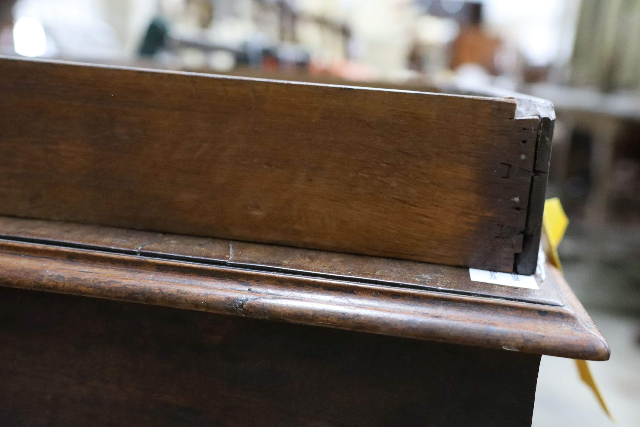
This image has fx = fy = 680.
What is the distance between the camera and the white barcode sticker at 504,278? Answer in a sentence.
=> The range from the camera to the white barcode sticker at 504,278 is 40.1 centimeters.
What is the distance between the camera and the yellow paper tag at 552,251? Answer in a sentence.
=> The range from the camera to the yellow paper tag at 552,251 is 46.0 centimeters.
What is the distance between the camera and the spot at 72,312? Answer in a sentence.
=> The range from the camera to the spot at 72,312 is 40.7 centimeters.
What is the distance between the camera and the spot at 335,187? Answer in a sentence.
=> The range from the camera to the spot at 335,187 is 40.7 centimeters.
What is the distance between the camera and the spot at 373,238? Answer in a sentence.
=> The range from the camera to the spot at 373,238 is 41.3 centimeters.
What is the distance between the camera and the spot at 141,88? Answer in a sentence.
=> The range from the camera to the spot at 141,88 is 41.2 centimeters.
